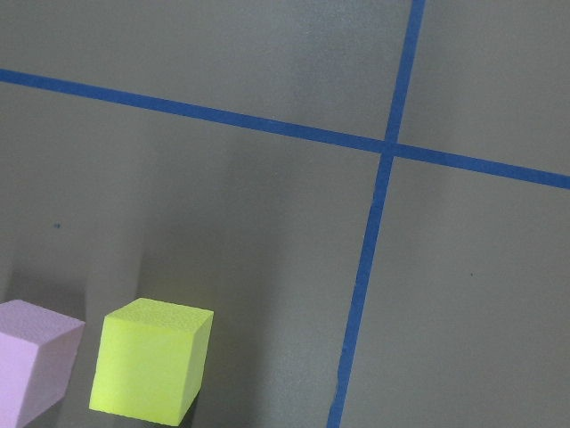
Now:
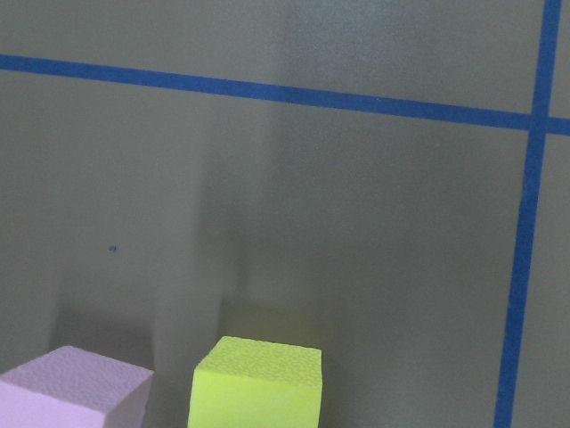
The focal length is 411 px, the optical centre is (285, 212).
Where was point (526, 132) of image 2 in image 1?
[379, 154]
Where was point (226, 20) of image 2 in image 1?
[155, 50]
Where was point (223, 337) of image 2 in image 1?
[139, 298]
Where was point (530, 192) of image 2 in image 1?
[378, 200]
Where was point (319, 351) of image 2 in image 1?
[211, 312]
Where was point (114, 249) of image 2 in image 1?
[58, 226]
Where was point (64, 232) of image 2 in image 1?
[19, 210]
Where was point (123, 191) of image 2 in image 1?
[67, 180]
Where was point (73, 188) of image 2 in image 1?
[27, 176]
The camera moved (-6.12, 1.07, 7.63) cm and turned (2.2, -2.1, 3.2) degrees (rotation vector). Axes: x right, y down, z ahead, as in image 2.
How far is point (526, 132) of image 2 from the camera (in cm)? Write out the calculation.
In image 1: (379, 154)
Lens distortion: small
Without the rotation = (379, 154) rotated by (-2.2, 2.1, -3.2) degrees = (392, 164)
Parallax in x = 392 − 526 = -134 px
Pixels from centre = 392 − 285 = 107 px
Depth = (focal length × move right − pixels from centre × move ahead) / parallax = (411 × (-6.12) − 107 × 7.63) / (-134) = (-2515.32 − 816.41) / (-134) = -3331.73 / (-134) = 24.9 cm
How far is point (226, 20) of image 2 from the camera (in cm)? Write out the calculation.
In image 1: (155, 50)
Lens distortion: small
Without the rotation = (155, 50) rotated by (-2.2, 2.1, -3.2) degrees = (165, 76)
Parallax in x = 165 − 226 = -61 px
Pixels from centre = 165 − 285 = -120 px
Depth = (focal length × move right − pixels from centre × move ahead) / parallax = (411 × (-6.12) − (-120) × 7.63) / (-61) = (-2515.32 − (-915.6)) / (-61) = -1599.72 / (-61) = 26.2 cm
